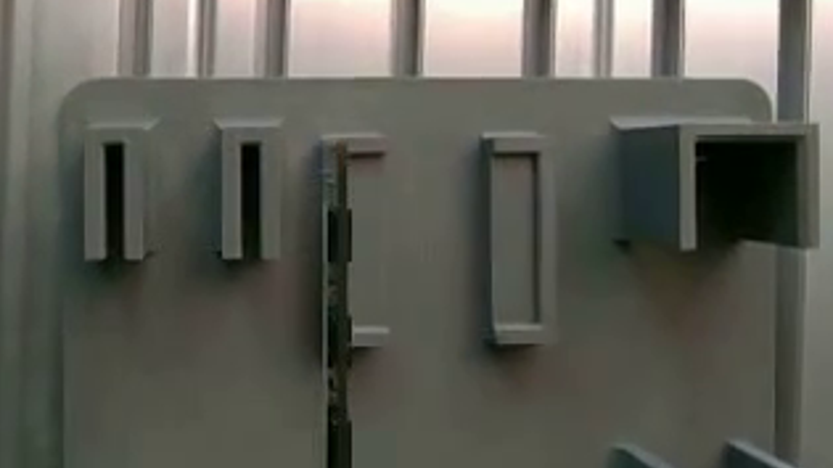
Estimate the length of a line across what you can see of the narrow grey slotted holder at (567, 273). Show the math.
Real size: about 20.7 cm
Edge pixels: (66, 390), (772, 395)
Size in the image = sqrt((772 - 66)^2 + (395 - 390)^2) = 706 px
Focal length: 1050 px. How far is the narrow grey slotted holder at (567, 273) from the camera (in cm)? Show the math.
Distance from the camera = focal length * real size / size in the image = 1050 * 20.7 / 706 = 30.8 cm
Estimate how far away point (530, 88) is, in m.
0.30
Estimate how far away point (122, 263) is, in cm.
29.8
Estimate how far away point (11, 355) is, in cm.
30.0
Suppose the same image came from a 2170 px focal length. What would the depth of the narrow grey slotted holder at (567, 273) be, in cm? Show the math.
Distance from the camera = focal length * real size / size in the image = 2170 * 20.7 / 706 = 63.6 cm
